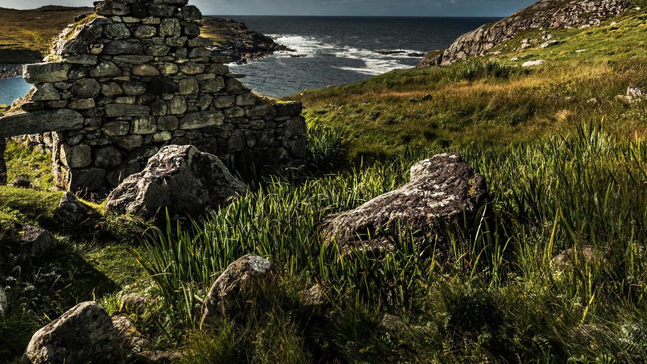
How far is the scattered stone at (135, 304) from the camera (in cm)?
391.2
